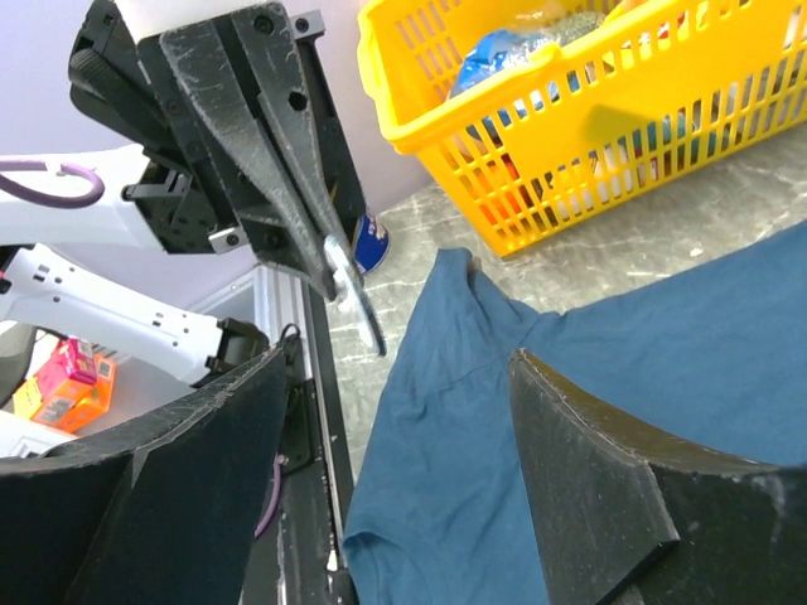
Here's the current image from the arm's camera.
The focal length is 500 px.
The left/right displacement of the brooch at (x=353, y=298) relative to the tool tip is 0.015 m left.
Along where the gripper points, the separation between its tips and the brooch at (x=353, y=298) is 0.028 m.
